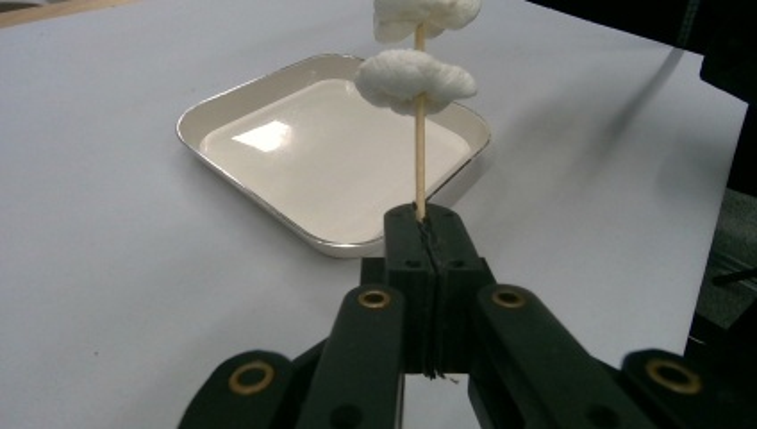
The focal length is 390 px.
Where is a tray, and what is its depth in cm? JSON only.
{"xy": [311, 149], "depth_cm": 24.3}
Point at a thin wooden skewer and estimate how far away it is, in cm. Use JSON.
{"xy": [418, 100], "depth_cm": 11.4}
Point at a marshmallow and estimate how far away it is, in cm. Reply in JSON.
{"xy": [402, 74], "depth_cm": 10.3}
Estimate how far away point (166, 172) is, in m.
0.219
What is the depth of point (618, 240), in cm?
21.6
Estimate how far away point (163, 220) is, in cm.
19.5
